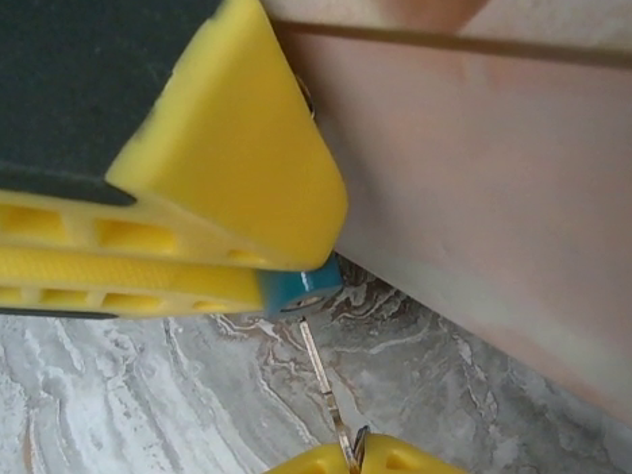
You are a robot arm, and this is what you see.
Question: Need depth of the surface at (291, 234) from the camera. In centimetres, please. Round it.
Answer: 8 centimetres from the camera.

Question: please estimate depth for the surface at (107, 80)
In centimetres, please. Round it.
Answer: 6 centimetres or so.

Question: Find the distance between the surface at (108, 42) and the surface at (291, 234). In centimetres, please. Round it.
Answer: Roughly 4 centimetres in a straight line.

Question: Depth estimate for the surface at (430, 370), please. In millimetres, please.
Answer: Its depth is about 159 millimetres.

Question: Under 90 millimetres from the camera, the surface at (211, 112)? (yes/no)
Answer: Yes

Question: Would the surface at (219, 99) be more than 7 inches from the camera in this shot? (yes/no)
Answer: No

